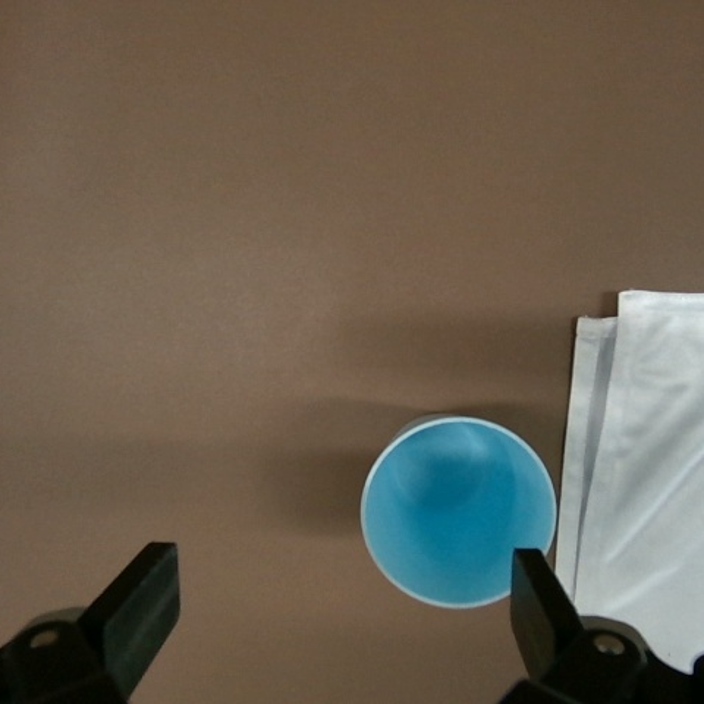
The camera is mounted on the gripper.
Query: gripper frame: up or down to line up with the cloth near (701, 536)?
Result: down
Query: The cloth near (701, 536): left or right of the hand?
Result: right
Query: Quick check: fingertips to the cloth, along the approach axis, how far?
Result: about 13.8 centimetres
